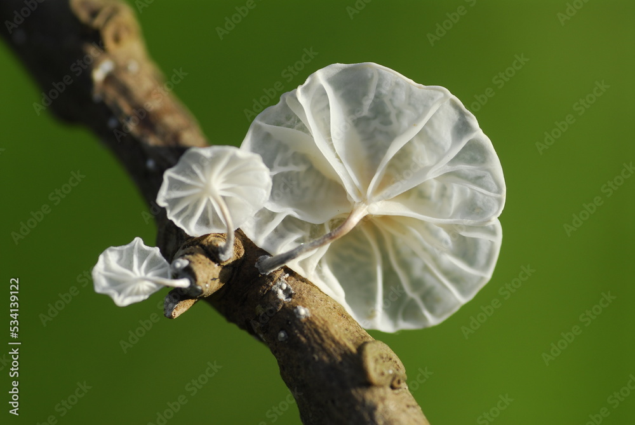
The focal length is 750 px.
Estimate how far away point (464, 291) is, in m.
0.05
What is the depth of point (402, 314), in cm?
5.1
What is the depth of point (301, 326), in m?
0.04
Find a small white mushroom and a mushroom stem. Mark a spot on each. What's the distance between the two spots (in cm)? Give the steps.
Small white mushroom: pixel (380, 194), depth ≈ 4.7 cm
Mushroom stem: pixel (314, 244), depth ≈ 4.5 cm
Gap in the image plane ≈ 0.5 cm
Depth gap = 4.7 - 4.5 = 0.2 cm
Distance = √(gap in the image plane² + depth gap²) = √(0.5² + 0.2²) = 0.5 cm
